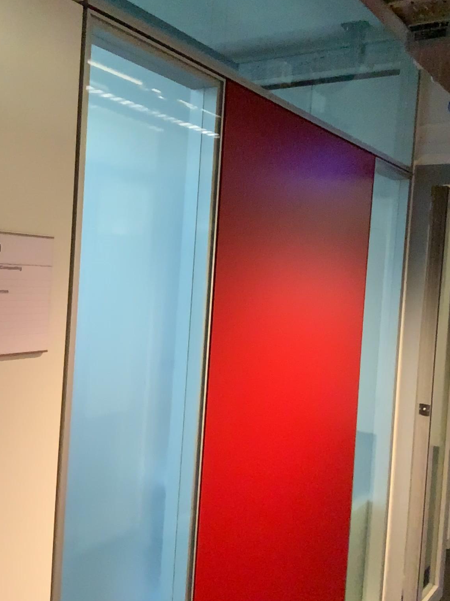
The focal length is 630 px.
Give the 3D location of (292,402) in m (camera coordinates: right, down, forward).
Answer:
(0.22, 0.33, 2.03)

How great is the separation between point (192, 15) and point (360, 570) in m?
3.00

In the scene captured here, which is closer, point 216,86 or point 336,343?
point 216,86

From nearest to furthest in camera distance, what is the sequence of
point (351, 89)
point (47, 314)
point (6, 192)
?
point (6, 192) < point (47, 314) < point (351, 89)

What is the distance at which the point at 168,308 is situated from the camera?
63.9 inches

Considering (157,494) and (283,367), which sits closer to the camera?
(157,494)

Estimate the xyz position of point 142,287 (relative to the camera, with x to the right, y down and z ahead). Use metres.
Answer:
(-0.20, -0.03, 1.55)

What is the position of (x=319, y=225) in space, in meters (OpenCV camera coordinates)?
(0.31, -0.25, 2.09)

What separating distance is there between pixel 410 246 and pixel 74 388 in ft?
6.35

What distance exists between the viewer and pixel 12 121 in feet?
3.51

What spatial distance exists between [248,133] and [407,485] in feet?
6.46

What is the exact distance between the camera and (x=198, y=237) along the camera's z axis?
1600 mm

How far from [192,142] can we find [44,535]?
0.96 metres

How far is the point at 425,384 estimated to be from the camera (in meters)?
2.96

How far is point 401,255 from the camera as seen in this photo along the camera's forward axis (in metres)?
2.86

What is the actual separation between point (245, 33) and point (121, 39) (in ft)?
7.59

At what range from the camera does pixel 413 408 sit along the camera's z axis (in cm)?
292

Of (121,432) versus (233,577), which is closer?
(121,432)

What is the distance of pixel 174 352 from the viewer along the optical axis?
162 cm

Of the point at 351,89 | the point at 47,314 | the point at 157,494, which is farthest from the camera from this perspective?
the point at 351,89

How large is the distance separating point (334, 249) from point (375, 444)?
1145 millimetres

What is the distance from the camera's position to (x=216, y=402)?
169 centimetres

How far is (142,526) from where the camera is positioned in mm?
1625
